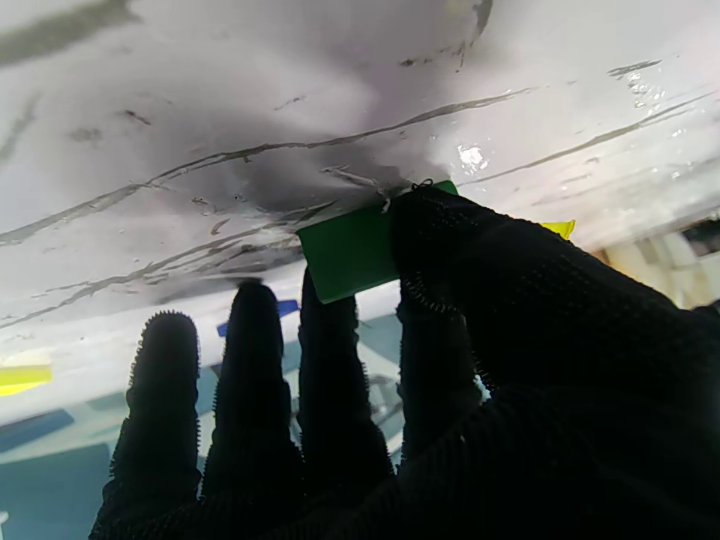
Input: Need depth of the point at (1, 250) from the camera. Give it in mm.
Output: 69 millimeters
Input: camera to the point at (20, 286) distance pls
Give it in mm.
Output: 85 millimeters
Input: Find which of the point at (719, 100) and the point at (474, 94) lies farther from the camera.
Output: the point at (719, 100)
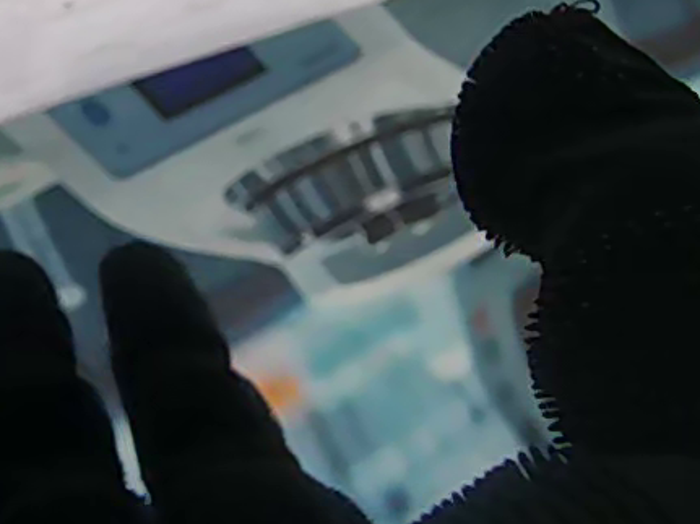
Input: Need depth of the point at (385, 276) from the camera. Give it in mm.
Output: 844 millimeters
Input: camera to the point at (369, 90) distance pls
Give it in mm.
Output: 860 millimeters
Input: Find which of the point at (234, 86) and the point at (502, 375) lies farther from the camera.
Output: the point at (502, 375)
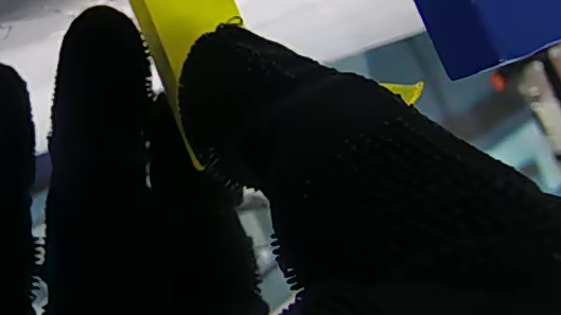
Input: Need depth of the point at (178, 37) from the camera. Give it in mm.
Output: 103 millimeters
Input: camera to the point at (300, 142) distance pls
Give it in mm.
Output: 73 millimeters
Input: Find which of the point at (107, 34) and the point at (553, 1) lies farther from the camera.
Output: the point at (107, 34)
